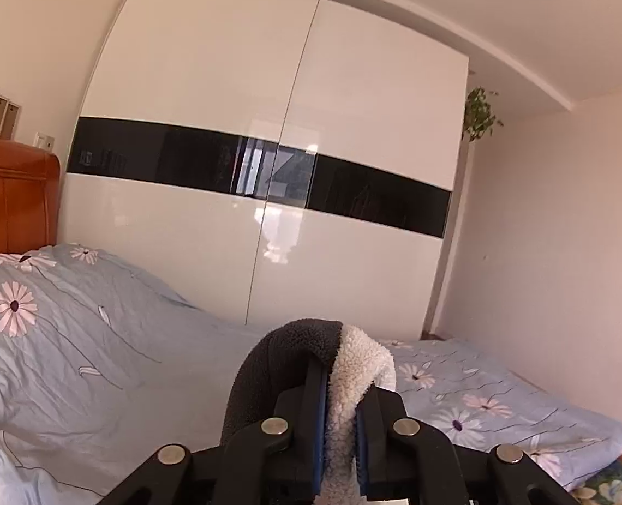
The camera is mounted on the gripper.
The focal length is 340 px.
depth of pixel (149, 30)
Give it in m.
1.25 m
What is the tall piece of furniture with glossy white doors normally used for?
It looks like a wardrobe, which is normally used for storing clothes and bedding.
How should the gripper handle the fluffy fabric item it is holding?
Keep a firm but gentle grip on the folded fabric so it doesn't slip or get pulled out of shape.
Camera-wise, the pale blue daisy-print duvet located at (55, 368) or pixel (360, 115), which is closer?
The pale blue daisy-print duvet located at (55, 368)
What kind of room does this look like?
A bedroom
